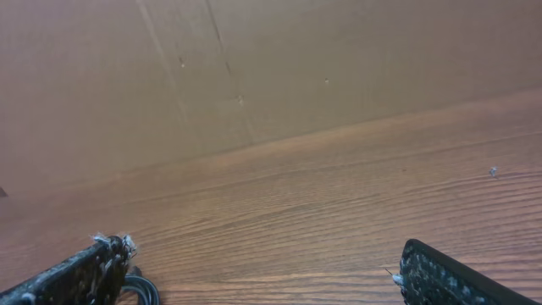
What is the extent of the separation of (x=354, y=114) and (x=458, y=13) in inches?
9.95

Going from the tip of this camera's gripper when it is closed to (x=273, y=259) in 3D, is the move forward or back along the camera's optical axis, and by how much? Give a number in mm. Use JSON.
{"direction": "forward", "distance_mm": 235}

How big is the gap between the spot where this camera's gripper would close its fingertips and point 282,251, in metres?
0.259

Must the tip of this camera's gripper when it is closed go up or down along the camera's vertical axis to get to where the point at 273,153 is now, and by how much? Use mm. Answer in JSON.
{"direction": "up", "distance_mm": 29}

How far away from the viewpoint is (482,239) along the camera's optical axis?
27.5cm

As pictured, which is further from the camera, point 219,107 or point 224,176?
point 219,107

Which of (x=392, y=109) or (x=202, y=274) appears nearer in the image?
(x=202, y=274)

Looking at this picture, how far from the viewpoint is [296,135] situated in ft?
2.083

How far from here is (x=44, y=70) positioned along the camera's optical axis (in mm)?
643

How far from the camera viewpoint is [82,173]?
2.532 ft

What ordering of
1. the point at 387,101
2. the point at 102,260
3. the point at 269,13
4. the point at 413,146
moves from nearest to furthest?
the point at 102,260 < the point at 413,146 < the point at 269,13 < the point at 387,101

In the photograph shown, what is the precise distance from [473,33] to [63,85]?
2.915 feet

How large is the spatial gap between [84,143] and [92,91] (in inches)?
6.20

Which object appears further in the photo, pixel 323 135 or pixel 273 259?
pixel 323 135

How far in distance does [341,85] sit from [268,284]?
42.0cm

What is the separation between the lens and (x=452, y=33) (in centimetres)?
50.4

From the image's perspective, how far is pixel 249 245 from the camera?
36.3 cm

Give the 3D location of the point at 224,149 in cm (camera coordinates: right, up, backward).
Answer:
(-10.8, 0.4, -67.8)

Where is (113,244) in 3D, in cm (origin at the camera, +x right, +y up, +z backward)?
(-4.9, -2.9, -8.5)

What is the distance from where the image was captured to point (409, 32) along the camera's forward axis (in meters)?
0.513

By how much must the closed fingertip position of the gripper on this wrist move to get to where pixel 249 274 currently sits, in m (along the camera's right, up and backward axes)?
(-0.022, -0.109, -0.226)

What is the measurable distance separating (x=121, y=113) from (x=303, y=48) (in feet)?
1.510

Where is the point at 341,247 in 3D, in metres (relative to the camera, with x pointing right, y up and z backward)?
(0.084, -0.112, -0.316)

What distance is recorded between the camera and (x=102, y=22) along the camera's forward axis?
22.66 inches

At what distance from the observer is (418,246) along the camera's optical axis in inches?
3.43

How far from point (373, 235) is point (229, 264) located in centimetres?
17.8

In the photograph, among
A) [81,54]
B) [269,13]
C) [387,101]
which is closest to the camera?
[269,13]
